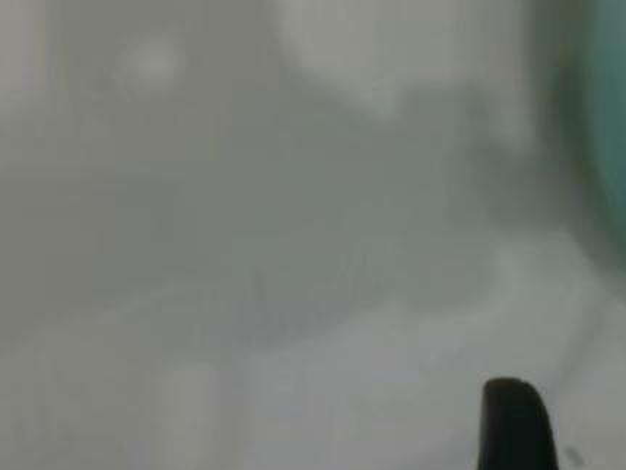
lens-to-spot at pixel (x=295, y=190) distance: 9.0 inches
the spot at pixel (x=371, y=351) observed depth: 9.5 inches
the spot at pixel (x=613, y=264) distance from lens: 9.7 inches
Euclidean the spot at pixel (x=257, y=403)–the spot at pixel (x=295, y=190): 2.3 inches
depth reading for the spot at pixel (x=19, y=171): 8.5 inches
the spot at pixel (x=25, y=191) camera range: 8.6 inches
